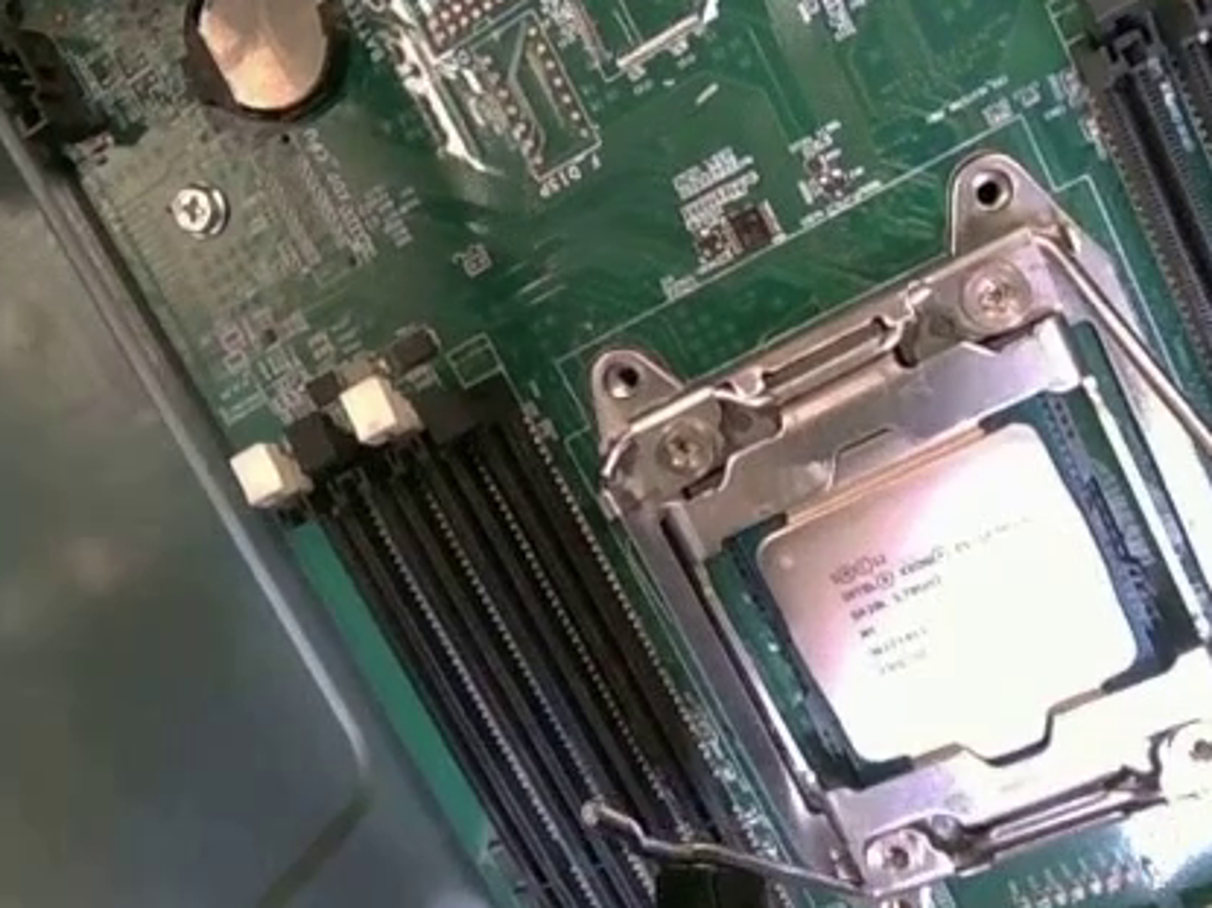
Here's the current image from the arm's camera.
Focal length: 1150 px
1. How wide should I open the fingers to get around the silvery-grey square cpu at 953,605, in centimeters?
Approximately 4.4 cm
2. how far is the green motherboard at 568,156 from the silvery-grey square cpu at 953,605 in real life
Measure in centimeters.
Approximately 8.4 cm
